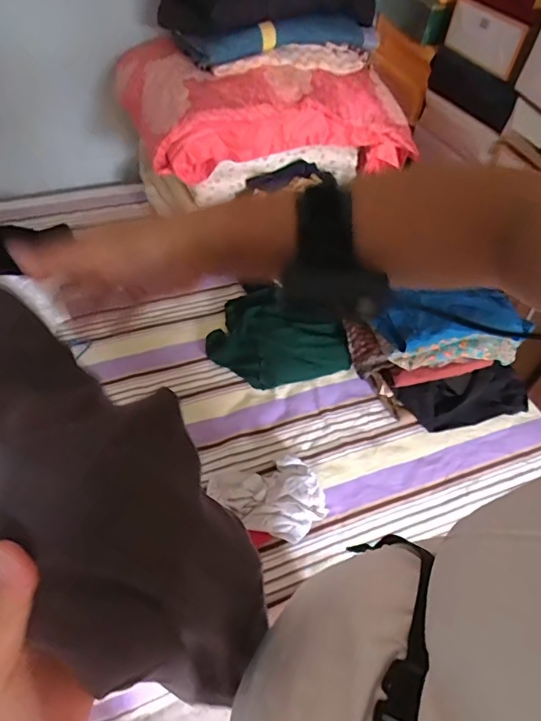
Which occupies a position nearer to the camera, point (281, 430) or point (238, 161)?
point (281, 430)

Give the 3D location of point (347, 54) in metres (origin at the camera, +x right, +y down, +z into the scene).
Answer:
(0.206, -0.816, 1.271)

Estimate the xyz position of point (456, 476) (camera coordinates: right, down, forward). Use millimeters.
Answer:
(414, 258, 1062)

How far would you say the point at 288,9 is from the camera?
1185 millimetres

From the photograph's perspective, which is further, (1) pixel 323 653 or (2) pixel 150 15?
(2) pixel 150 15

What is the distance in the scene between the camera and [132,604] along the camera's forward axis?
26.2 cm

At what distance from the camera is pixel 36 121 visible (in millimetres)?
1906

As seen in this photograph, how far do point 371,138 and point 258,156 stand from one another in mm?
352

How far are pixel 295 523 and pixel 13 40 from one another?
1862mm

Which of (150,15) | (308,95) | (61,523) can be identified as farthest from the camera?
(150,15)

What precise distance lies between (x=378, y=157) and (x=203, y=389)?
893mm

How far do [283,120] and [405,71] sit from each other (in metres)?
0.569

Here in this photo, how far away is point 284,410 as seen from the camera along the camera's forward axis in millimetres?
1133

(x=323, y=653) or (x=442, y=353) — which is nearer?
(x=323, y=653)

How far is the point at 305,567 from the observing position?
36.34 inches

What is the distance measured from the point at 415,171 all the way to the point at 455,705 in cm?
29.4

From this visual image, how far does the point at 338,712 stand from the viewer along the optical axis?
0.275 meters

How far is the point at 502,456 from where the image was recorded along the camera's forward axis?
110.9 centimetres

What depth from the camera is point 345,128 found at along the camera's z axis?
131.3 centimetres

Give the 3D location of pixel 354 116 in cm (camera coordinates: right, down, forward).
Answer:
(22.8, -66.6, 129.9)

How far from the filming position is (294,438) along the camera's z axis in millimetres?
1100

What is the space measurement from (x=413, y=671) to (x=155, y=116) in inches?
51.42

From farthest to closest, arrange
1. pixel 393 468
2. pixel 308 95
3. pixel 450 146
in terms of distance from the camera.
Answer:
1. pixel 450 146
2. pixel 308 95
3. pixel 393 468
